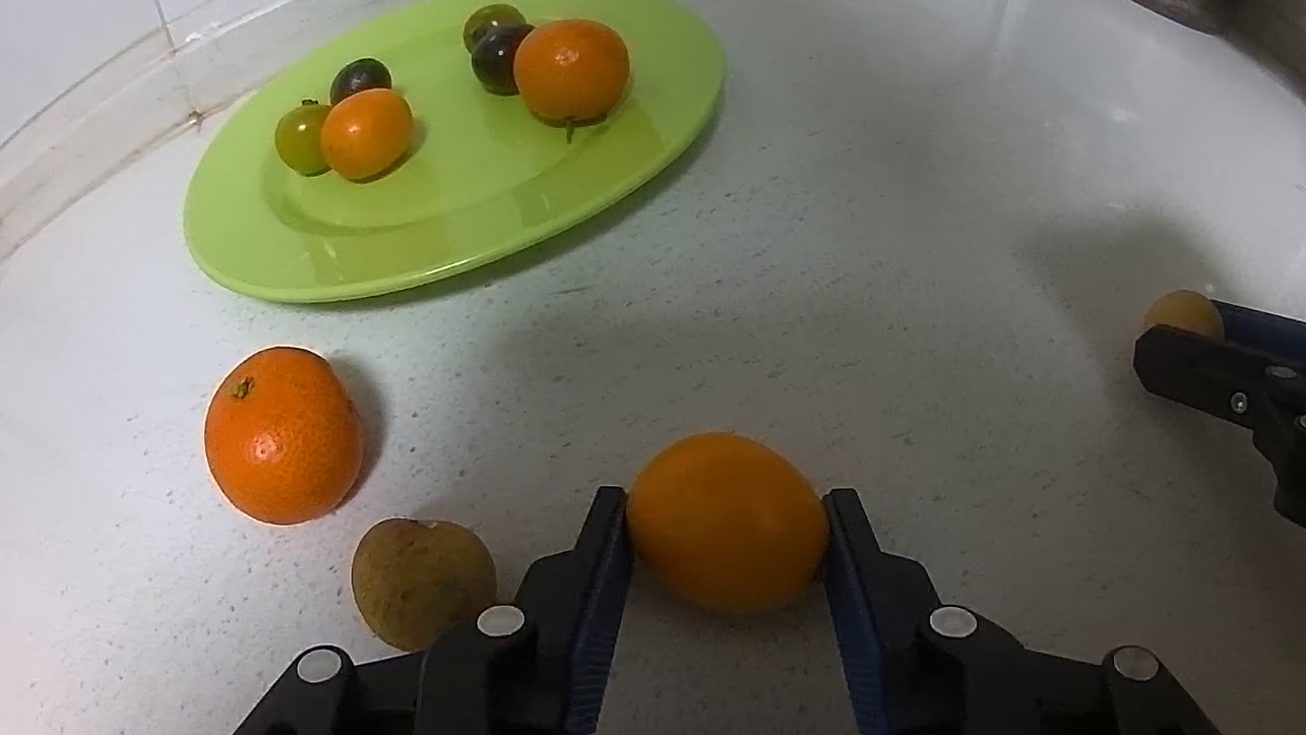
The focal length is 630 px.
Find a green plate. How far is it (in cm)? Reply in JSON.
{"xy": [492, 177], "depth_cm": 19.1}
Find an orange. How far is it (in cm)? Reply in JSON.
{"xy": [724, 516], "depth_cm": 9.7}
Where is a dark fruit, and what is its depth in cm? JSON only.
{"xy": [492, 57], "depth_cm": 20.6}
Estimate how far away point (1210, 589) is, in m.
0.115
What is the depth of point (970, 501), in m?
0.133
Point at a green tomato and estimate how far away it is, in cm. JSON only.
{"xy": [301, 126], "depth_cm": 17.9}
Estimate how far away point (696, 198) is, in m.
0.193
